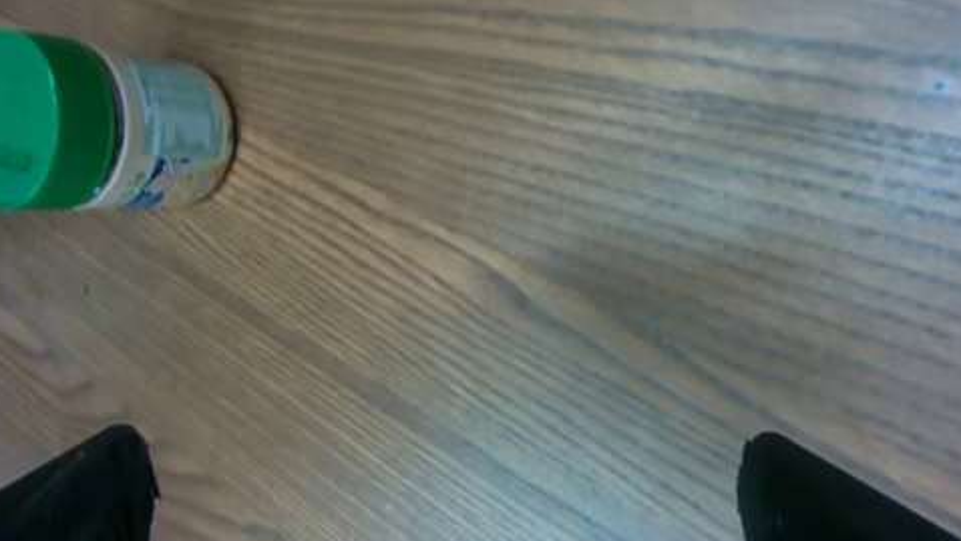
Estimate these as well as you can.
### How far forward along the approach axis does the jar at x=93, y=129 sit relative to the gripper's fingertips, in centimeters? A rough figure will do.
15 cm

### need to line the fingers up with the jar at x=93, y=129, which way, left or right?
left

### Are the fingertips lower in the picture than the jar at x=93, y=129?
yes

